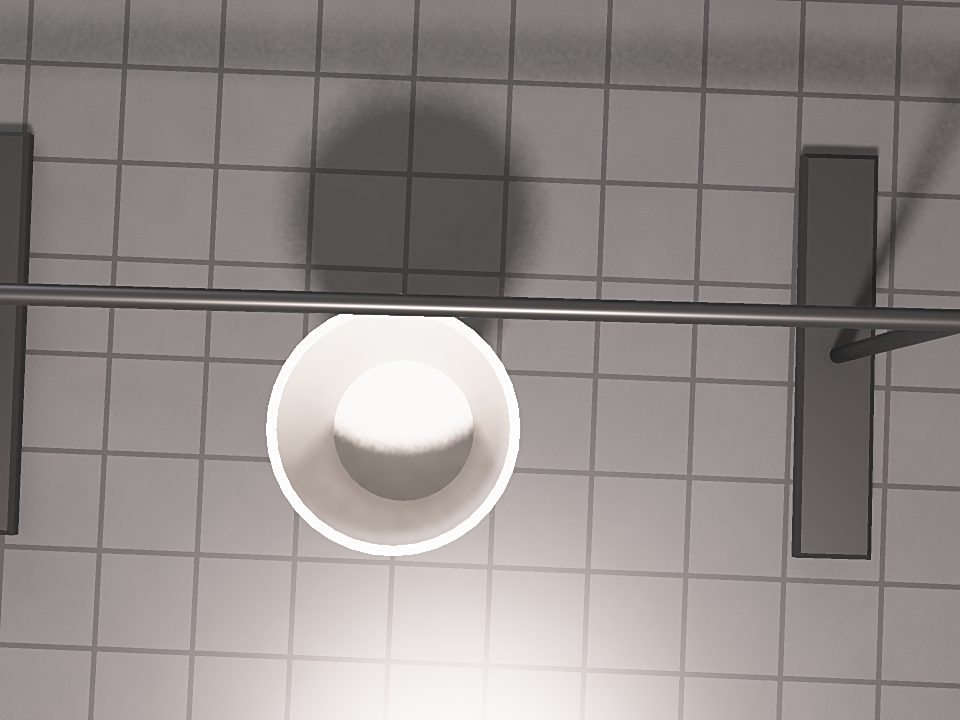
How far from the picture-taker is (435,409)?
63.6cm

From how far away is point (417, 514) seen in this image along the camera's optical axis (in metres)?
0.61

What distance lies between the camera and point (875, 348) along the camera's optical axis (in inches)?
25.67

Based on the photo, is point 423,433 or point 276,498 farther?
point 276,498

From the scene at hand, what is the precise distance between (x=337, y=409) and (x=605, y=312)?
0.439 feet

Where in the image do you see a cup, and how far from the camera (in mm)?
[393, 431], 636 mm

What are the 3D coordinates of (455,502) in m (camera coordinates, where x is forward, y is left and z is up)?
(0.599, 0.008, -0.046)

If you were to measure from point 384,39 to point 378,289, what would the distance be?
0.10 meters

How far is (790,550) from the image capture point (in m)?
0.74

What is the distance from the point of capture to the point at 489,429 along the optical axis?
603 millimetres

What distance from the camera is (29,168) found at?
74.6cm

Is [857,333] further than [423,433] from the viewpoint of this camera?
Yes

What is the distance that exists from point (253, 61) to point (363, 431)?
19.5 cm

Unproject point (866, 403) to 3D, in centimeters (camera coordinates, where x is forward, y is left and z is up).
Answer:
(73.5, -15.2, -1.7)

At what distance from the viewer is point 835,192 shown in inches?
29.11

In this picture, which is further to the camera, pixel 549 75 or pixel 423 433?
pixel 549 75

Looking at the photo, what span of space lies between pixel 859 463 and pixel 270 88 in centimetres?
27.9

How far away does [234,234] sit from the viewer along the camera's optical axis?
75.2cm
